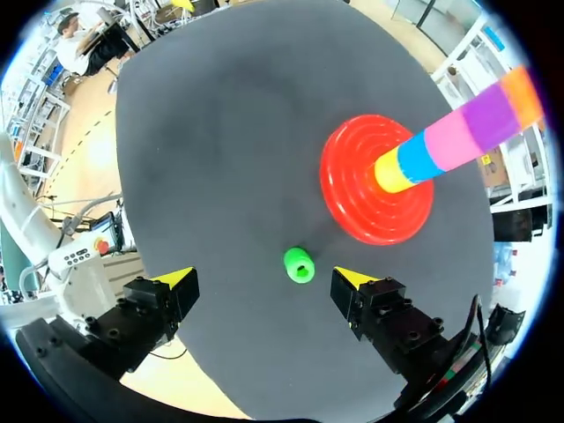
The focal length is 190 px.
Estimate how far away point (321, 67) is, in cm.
23.2
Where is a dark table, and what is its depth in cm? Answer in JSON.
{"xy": [220, 131], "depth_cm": 22.8}
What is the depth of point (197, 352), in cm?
19.9
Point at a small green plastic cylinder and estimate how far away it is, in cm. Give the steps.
Pixel: (300, 264)
Opposite edges: (286, 271), (311, 259)
Size in pixels = √((311 − 286)² + (271 − 259)²) = 28 px
Real size ≈ 2.4 cm
Distance = focal length × real size ÷ size in pixels = 190 × 2.4 ÷ 28 = 16.3 cm
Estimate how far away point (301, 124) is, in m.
0.224
